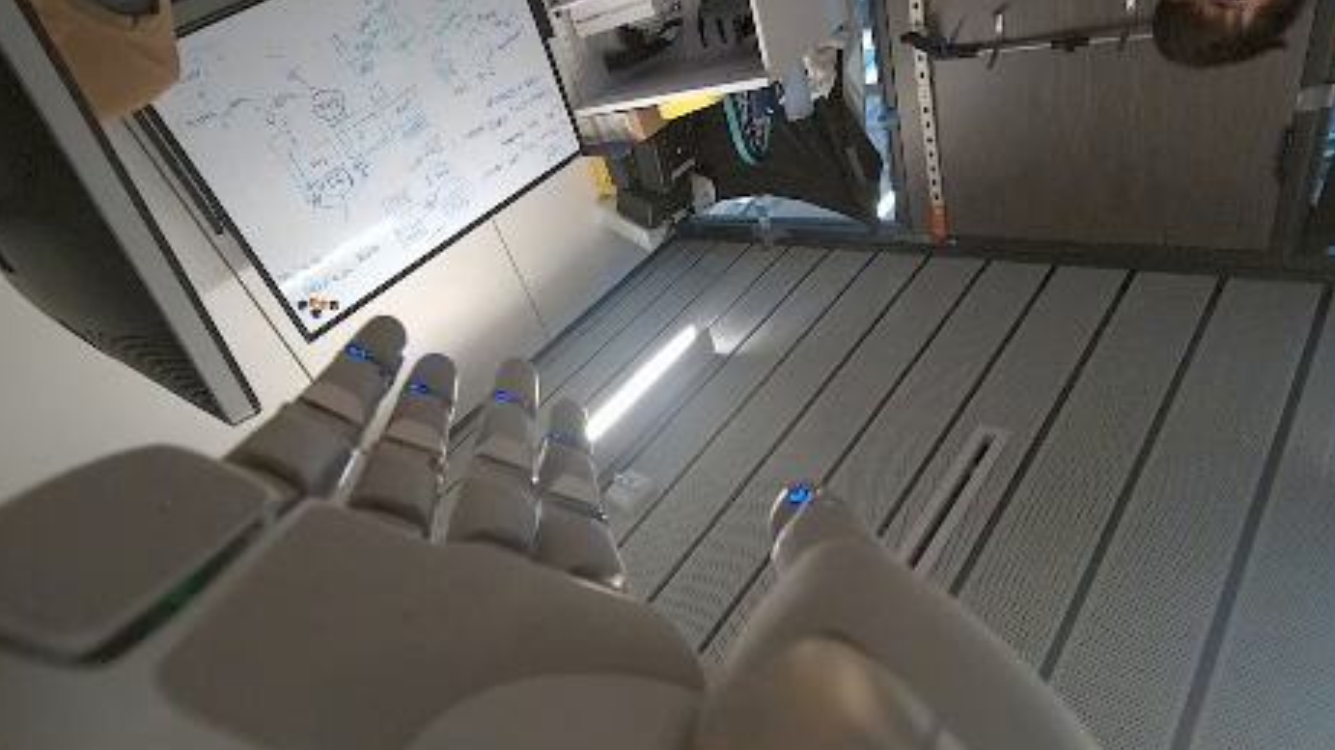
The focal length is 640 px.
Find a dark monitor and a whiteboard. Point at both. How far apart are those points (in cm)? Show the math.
Dark monitor: at (59, 117), depth ≈ 39.7 cm
Whiteboard: at (360, 85), depth ≈ 181.9 cm
Gap in the image plane ≈ 75.2 cm
Depth gap = 181.9 - 39.7 = 142.2 cm
Total distance = sqrt(gap in the image plane^2 + depth gap^2) = sqrt(75.2^2 + 142.2^2) = 160.9 cm
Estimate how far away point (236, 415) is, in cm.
49.6
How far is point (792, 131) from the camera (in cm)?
210.1
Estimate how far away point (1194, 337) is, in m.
1.547
